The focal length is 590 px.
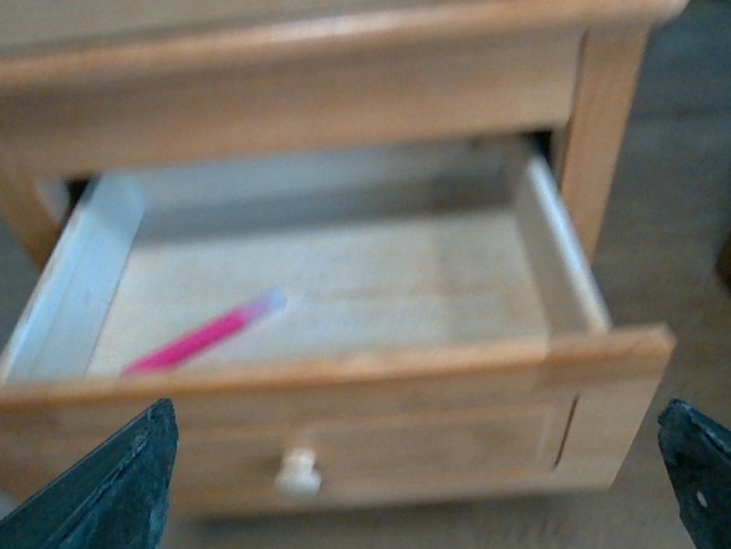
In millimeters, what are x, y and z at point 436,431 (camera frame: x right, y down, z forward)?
(37, 81, 302)

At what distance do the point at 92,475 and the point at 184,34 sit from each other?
0.311m

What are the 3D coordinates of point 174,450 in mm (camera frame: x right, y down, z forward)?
(-33, 30, 99)

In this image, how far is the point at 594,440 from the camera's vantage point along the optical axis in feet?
1.042

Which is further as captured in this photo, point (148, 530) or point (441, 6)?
point (441, 6)

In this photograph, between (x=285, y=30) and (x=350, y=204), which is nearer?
(x=285, y=30)

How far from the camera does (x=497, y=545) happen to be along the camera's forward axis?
59.5cm

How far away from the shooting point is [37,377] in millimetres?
357

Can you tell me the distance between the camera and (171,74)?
1.118 ft

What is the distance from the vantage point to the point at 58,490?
0.073 m

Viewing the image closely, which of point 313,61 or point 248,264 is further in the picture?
point 248,264

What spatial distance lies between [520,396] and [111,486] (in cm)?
23.6

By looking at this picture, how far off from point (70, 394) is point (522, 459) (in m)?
0.239

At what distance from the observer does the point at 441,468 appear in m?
0.333

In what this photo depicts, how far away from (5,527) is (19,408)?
0.243 m

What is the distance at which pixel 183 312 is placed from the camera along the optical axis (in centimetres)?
45.0

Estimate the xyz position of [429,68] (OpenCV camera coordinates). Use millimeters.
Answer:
(38, -124, 354)

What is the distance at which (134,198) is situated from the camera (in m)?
0.521

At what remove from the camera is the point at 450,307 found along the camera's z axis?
428 millimetres

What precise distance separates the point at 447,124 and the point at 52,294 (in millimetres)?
283

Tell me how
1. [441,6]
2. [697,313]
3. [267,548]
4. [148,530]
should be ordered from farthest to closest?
1. [697,313]
2. [267,548]
3. [441,6]
4. [148,530]

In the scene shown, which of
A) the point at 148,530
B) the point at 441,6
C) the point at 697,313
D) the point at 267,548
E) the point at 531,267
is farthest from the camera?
the point at 697,313

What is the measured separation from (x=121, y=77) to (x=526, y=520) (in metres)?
0.555
